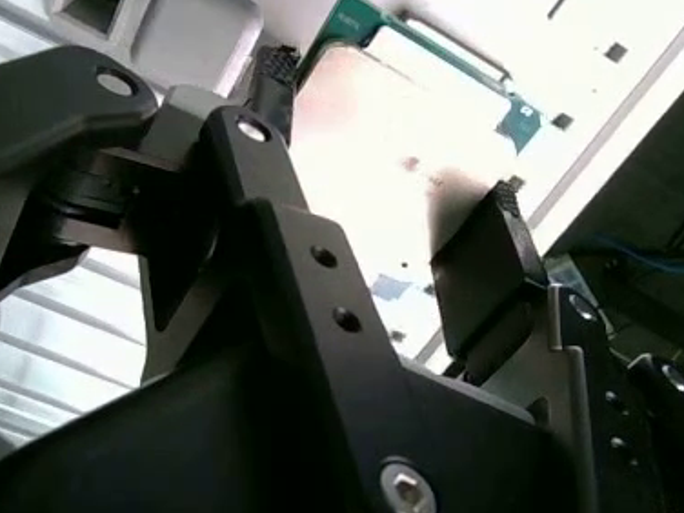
Estimate how far the surface at <282, 0> lies from the surface at <455, 484> in the physical scene. Use m.
0.290
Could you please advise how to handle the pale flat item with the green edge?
Gently, holding it by its edges.
Not the pixel distance, the real one: how far is the surface at <122, 6> from the point @ <386, 104>? Use m.
0.189
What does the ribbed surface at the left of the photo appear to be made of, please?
Apparently metal.
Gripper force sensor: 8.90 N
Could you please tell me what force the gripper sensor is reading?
The gripper force sensor is reading 8.90 N.
Answer this for the image: the point @ <386, 104> closer to the camera than the surface at <455, 484>? Write 1 for yes and 0 for no.
0
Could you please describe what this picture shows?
A black robotic gripper reaches over a brightly lit, overexposed work area with a pale flat item that has green parts along its edge, beside a ribbed surface.
